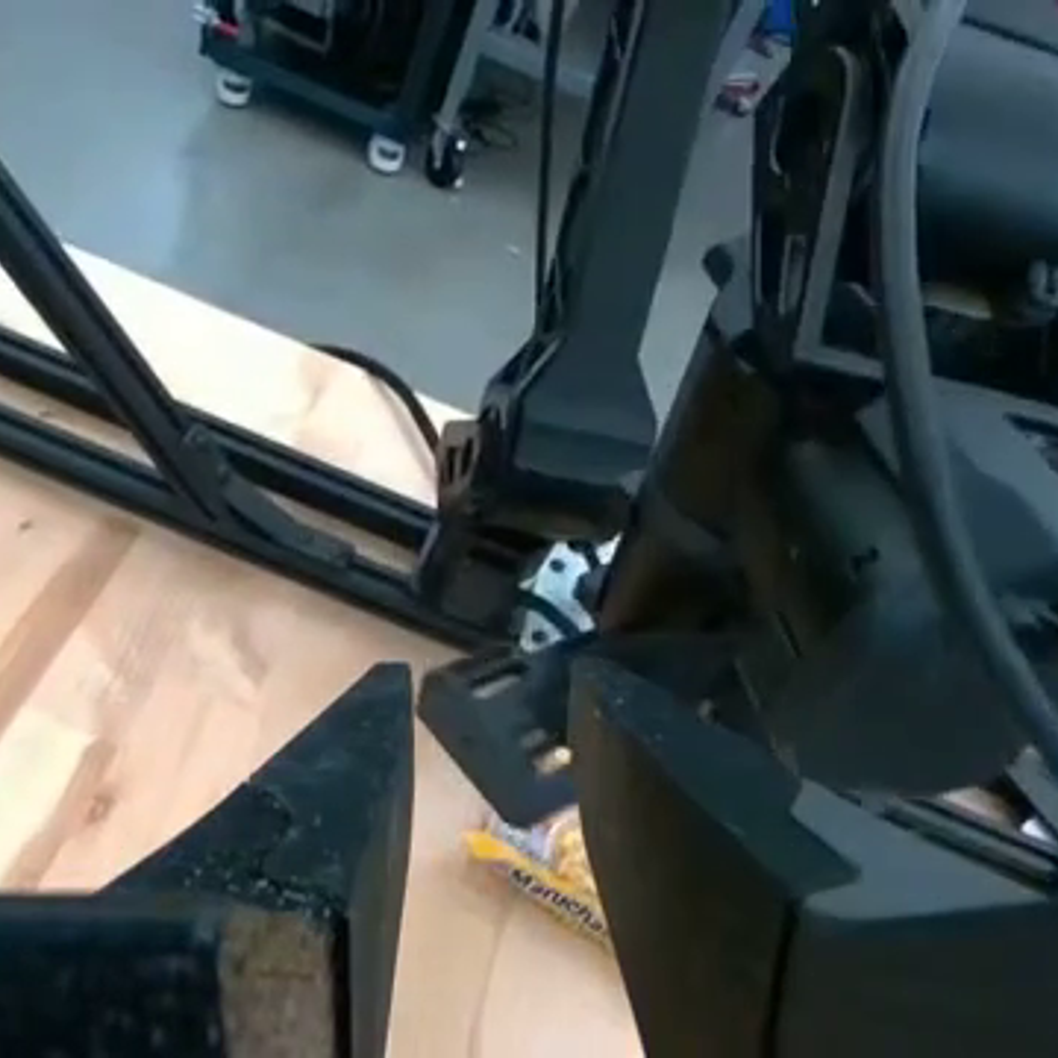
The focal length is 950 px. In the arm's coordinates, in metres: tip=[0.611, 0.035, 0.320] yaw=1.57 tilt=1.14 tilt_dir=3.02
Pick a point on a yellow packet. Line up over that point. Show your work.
Yellow packet: pixel (539, 853)
Where the gripper would land: below the picture
Error right in the picture ≈ 0.131 m
Error up in the picture ≈ 0.128 m
Picture right, in the arm's axes = (cos(yaw), sin(yaw)) = (cos(1.57), sin(1.57)) = (0.001, 1.000)
Picture up, in the arm's axes = (-sin(yaw), cos(yaw)) = (-1.000, 0.001)
Move = error right × picture right + error up × picture up = 0.131 × (0.001, 1.000) + 0.128 × (-1.000, 0.001) = (-0.128, 0.131) m
New position = tip + move = (0.611, 0.035) + (-0.128, 0.131) = (0.483, 0.166) m
Length of the move = √((-0.128)² + 0.131²) = 0.183 m
Lined up before moving (within 0.02 m)? 0.183 ≥ 0.02, so no
